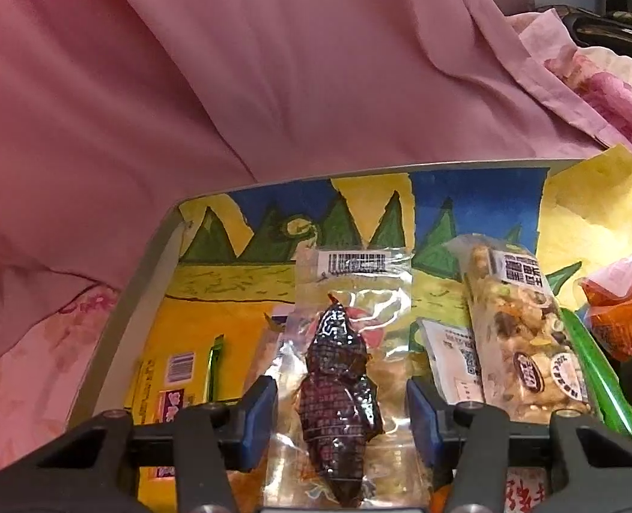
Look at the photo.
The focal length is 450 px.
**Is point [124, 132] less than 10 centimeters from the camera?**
no

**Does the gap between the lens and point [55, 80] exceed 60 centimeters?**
no

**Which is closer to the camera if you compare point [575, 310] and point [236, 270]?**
point [575, 310]

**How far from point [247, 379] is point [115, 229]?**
21.4 centimeters

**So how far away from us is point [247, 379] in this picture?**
22.7 centimeters

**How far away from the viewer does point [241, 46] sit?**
36.5 centimeters

